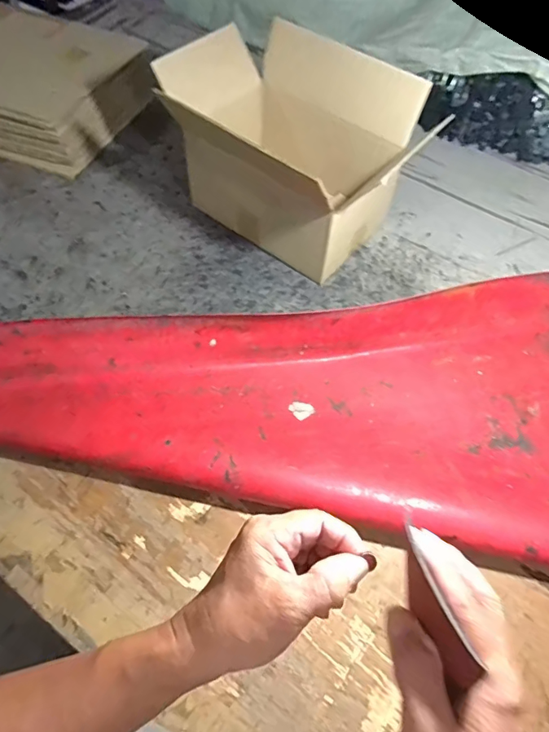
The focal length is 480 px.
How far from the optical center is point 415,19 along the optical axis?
3.508 ft

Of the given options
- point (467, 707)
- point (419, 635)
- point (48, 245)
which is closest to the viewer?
point (467, 707)

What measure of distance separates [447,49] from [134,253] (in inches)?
29.28

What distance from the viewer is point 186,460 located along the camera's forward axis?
60.7cm

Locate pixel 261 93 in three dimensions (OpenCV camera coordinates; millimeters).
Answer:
(-23, -498, 882)

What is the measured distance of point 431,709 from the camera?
0.236 m

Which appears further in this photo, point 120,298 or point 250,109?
point 250,109

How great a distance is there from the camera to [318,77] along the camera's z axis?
0.817 meters

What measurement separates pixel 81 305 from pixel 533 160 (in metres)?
0.952

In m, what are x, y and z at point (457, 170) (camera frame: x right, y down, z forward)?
(0.387, -0.413, 1.022)

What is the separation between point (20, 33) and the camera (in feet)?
3.433

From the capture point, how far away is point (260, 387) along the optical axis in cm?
71.4

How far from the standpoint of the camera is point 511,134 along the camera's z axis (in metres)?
1.008

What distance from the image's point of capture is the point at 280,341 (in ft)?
2.395

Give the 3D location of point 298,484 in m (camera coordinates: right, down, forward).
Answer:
(0.030, 0.146, 0.593)

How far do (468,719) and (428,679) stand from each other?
2.3 centimetres

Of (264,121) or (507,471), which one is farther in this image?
(264,121)

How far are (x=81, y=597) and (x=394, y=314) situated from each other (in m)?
0.555

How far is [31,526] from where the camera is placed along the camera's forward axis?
0.600 metres

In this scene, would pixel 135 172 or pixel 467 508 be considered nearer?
pixel 467 508

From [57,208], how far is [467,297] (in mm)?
751

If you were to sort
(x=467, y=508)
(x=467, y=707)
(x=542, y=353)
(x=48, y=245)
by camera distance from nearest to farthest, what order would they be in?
(x=467, y=707)
(x=467, y=508)
(x=542, y=353)
(x=48, y=245)

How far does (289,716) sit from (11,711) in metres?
0.328
